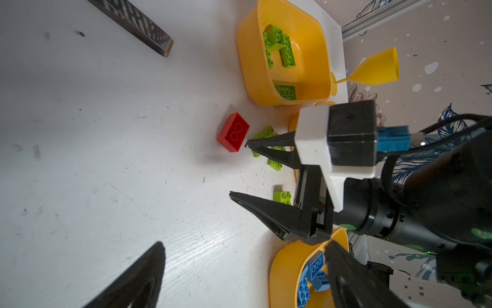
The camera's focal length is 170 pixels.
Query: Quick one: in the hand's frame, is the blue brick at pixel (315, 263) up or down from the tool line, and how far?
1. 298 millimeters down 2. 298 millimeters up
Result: 1
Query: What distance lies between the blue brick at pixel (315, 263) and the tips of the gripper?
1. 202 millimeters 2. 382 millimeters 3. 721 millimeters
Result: 2
